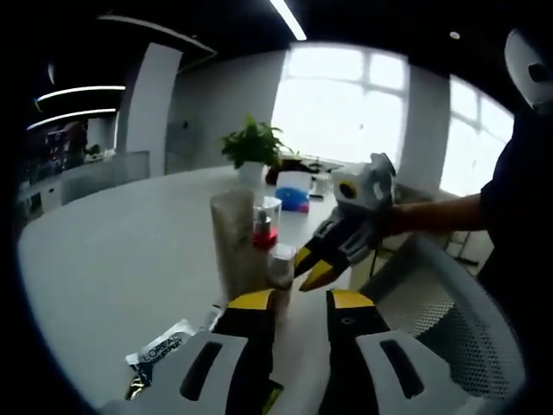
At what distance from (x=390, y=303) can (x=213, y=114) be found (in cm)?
297.2

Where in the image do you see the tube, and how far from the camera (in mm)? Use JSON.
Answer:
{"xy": [233, 246], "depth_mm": 141}

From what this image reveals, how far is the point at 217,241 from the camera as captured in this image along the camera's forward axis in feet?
0.434

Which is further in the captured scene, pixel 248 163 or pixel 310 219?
pixel 248 163

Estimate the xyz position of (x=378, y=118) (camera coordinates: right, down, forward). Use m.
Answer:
(1.012, -1.149, 1.835)

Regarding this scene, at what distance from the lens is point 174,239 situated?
0.365 metres

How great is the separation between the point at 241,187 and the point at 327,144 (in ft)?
5.123

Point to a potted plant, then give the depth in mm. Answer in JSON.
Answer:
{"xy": [255, 147], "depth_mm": 889}

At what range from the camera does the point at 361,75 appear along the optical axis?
1.720 metres

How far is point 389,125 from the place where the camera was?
1.824 meters

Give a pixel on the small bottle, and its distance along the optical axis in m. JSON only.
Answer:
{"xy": [281, 259], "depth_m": 0.181}

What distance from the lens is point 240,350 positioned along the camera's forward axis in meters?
0.051

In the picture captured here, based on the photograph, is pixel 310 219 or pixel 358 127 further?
pixel 358 127

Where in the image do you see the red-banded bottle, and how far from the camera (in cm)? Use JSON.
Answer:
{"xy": [266, 226], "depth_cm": 19.6}

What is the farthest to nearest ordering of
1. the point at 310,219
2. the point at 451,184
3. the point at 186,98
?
the point at 186,98
the point at 451,184
the point at 310,219

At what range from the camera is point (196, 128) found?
2408mm

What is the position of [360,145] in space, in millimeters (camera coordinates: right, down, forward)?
(791, -812, 2008)

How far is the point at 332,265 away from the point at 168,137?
3.594m

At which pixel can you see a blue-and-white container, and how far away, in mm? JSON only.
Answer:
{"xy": [294, 194], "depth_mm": 657}

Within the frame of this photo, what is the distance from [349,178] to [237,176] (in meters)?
1.022

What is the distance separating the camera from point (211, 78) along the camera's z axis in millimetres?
2128

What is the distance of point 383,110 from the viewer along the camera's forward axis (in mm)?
1786
